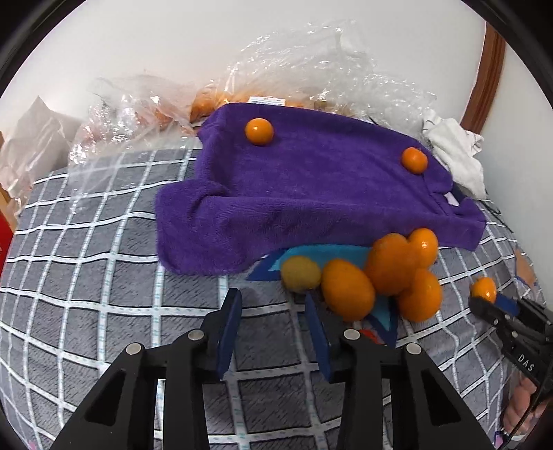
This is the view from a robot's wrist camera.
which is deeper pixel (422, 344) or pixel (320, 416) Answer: Pixel (422, 344) is deeper.
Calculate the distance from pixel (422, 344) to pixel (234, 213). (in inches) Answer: Approximately 6.3 in.
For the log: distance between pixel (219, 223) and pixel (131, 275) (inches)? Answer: About 2.9 in.
